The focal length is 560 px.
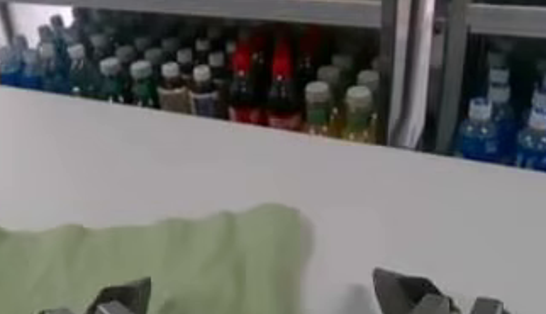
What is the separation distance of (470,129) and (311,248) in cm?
63.9

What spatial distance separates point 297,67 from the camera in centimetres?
95.5

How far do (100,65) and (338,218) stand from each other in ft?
3.018

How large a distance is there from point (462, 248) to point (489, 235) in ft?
0.054

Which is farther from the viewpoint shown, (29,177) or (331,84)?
(331,84)

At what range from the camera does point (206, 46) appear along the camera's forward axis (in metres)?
1.105

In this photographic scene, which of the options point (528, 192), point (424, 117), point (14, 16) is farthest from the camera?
point (14, 16)

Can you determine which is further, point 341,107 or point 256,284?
point 341,107

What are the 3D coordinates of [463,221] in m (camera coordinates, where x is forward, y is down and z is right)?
(0.263, 0.030, 0.088)

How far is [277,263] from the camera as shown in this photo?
0.806 feet

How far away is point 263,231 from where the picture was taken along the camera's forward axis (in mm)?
265

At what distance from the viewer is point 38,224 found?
0.282m

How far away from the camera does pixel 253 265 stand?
245 millimetres

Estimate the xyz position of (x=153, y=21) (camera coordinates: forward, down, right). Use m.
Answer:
(1.229, -0.297, -0.264)

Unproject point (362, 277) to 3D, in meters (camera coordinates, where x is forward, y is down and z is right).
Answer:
(0.236, 0.050, 0.037)

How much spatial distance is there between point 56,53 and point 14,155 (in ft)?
2.871

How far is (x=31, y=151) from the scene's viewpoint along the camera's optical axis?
0.347m

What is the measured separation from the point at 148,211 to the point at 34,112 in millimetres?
165

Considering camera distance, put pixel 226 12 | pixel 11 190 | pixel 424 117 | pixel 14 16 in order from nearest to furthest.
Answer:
1. pixel 11 190
2. pixel 424 117
3. pixel 226 12
4. pixel 14 16

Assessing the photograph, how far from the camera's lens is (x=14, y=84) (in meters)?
1.202

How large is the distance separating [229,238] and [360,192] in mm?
72

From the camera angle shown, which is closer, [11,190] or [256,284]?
[256,284]

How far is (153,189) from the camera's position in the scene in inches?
11.92
